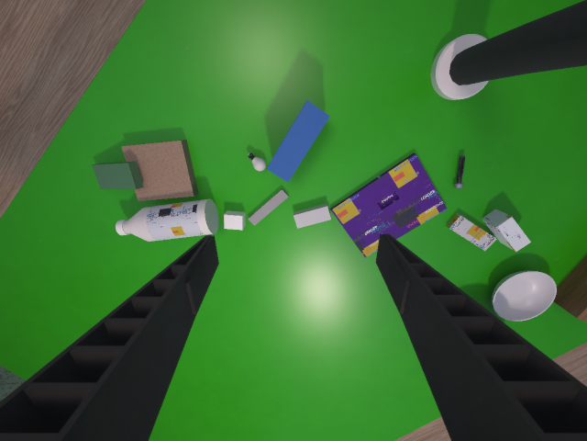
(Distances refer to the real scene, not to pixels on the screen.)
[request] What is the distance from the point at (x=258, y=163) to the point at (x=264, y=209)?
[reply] 0.091 m
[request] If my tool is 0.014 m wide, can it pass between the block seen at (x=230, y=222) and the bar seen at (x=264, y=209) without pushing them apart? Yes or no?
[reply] no
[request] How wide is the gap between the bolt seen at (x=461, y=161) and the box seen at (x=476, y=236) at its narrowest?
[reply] 0.053 m
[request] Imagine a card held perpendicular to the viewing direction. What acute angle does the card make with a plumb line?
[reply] 70 deg
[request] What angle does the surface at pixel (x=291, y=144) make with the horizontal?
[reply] 0 deg
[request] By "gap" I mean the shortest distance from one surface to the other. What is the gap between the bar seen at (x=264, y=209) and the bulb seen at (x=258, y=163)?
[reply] 0.050 m
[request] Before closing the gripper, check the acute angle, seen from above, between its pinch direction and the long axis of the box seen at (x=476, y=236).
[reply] 32 deg
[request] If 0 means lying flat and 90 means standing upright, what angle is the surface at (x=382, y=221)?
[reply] 0 deg
